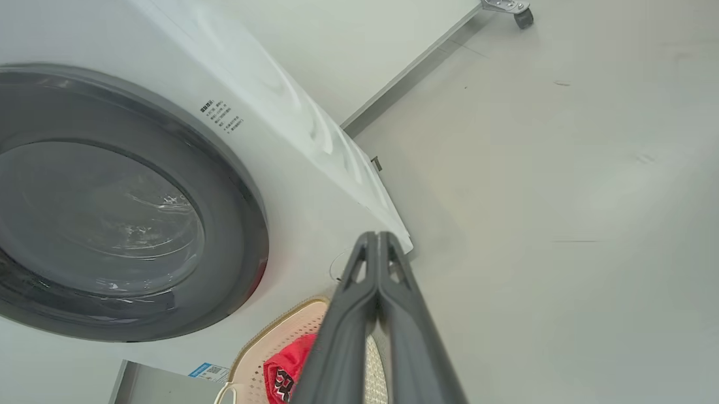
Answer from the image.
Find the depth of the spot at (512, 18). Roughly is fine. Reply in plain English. About 102 cm from the camera.
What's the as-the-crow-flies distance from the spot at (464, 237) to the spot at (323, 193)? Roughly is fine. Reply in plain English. I'd say 30 cm.
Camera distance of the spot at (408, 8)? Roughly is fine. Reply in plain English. 101 cm or so.
